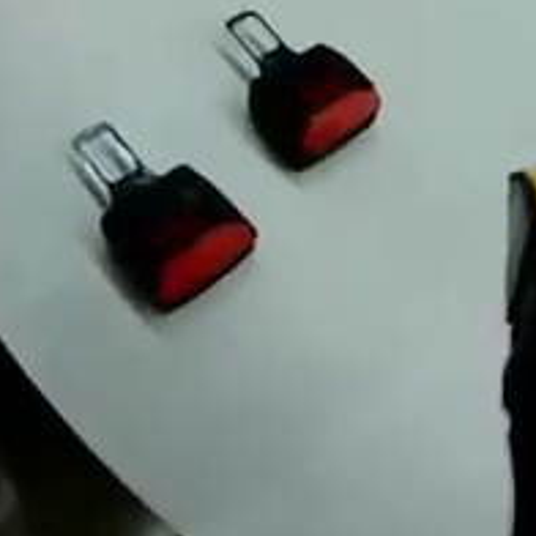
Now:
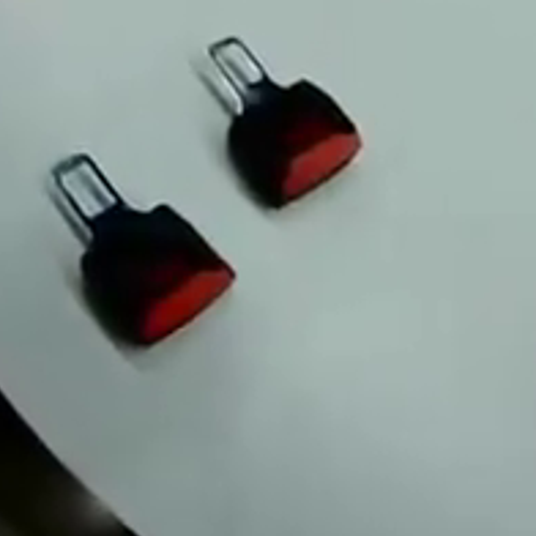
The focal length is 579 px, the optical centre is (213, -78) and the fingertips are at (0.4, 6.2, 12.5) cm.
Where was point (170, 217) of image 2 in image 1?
[191, 176]
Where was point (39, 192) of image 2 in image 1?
[61, 162]
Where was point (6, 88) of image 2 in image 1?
[30, 70]
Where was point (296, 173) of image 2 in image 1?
[317, 131]
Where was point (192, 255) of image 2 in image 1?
[214, 214]
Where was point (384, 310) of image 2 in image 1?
[413, 268]
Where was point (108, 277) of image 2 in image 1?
[128, 241]
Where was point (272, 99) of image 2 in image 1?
[289, 65]
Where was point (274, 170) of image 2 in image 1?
[295, 132]
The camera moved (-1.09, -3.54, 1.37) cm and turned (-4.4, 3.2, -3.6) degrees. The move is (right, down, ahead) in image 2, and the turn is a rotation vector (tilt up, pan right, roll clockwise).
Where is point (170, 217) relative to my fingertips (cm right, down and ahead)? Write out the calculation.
Match in image 1: (191, 176)
Lens distortion: too large to triangulate
Estimated depth ~ 21.5 cm
Right of the camera ~ -1.7 cm
Down from the camera ~ 12.1 cm
Offset = (right, down, depth) - fingertips = (-1.7, 12.1, 21.5) - (0.4, 6.2, 12.5) = (-2.1, 5.9, 9.0) cm
Would the fingertips close on that exact spot? no
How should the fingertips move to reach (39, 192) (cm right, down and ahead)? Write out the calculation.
Match in image 1: (61, 162)
Lens distortion: too large to triangulate
Estimated depth ~ 23.6 cm
Right of the camera ~ -8.0 cm
Down from the camera ~ 12.4 cm
Offset = (right, down, depth) - fingertips = (-8.0, 12.4, 23.6) - (0.4, 6.2, 12.5) = (-8.4, 6.2, 11.1) cm
Would the fingertips close on that exact spot? no
